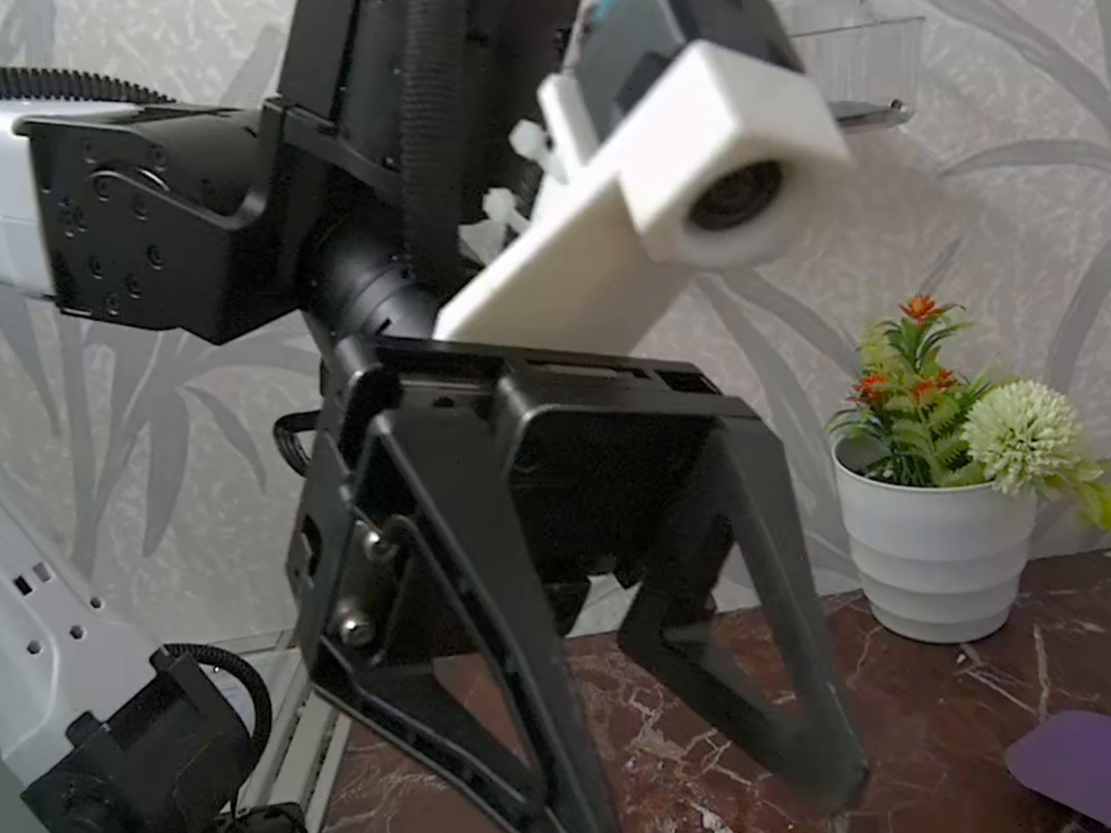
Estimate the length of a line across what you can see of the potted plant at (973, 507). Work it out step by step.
Real span: about 18.4 cm
Opposite edges: (879, 618), (1066, 398)
Span in the image = sqrt((1066 - 879)^2 + (618 - 398)^2) = 289 px
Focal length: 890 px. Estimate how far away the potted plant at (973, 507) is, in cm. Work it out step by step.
Depth = focal length * real span / span in the image = 890 * 18.4 / 289 = 56.7 cm
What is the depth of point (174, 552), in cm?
74.6
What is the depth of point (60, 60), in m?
0.626
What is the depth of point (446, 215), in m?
0.236
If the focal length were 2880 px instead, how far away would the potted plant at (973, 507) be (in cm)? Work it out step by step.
Depth = focal length * real span / span in the image = 2880 * 18.4 / 289 = 183.4 cm
